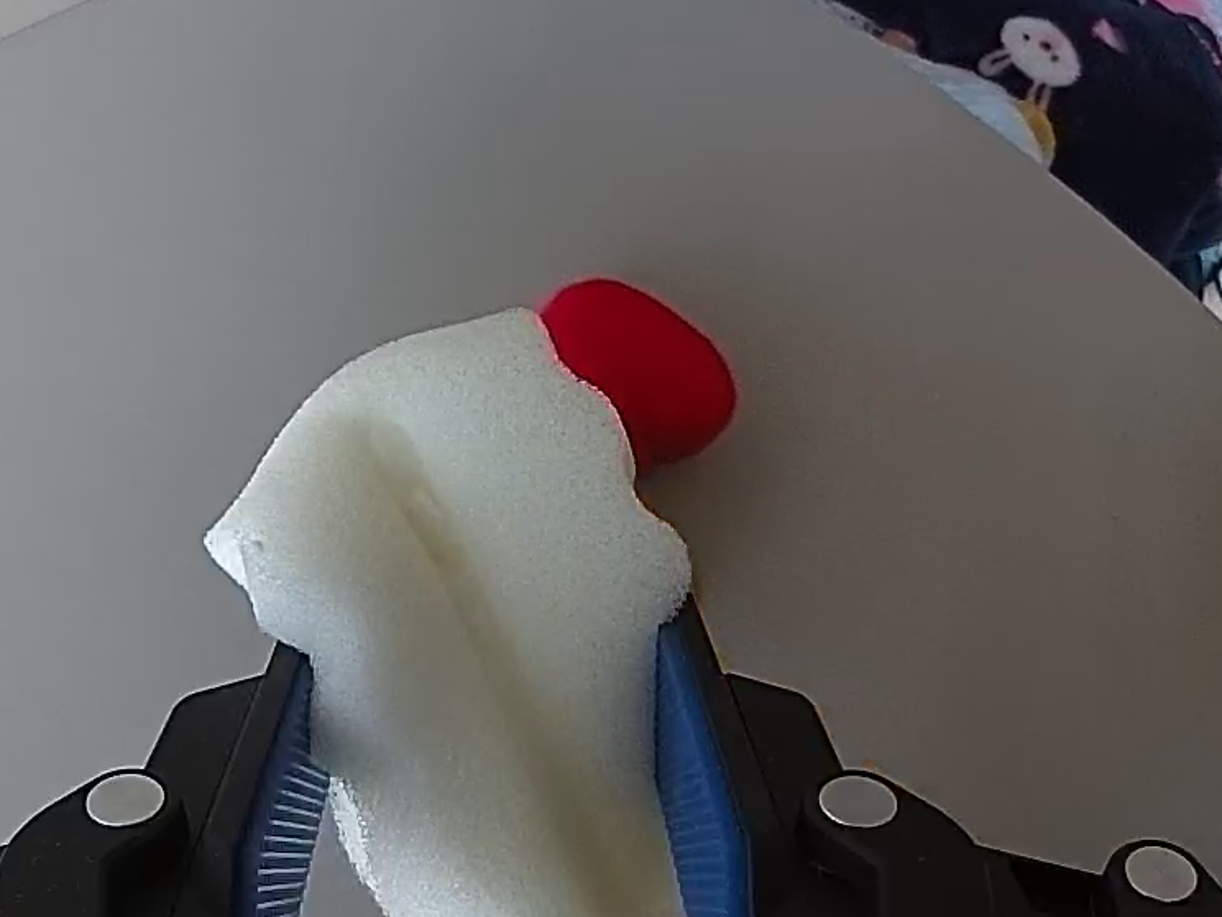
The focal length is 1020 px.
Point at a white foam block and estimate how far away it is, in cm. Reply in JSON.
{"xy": [444, 528], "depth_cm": 10.8}
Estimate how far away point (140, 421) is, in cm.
20.6
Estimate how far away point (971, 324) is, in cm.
26.7
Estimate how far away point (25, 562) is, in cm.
18.3
